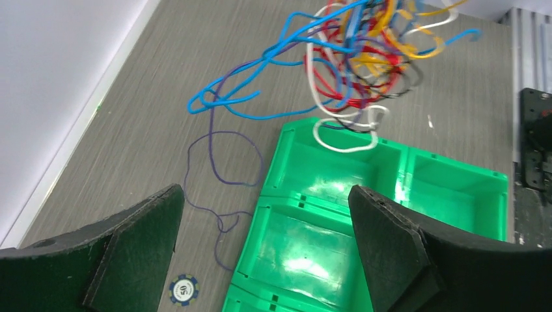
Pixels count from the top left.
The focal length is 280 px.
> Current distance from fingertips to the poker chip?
Distance is 0.308 metres.
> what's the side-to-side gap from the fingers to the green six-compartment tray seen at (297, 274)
0.034 metres right, more or less.
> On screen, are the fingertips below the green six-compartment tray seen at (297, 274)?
No.
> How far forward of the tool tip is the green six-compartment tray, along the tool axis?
About 0.045 metres along the axis.
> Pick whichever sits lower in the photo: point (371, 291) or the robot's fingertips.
Point (371, 291) is lower in the photo.
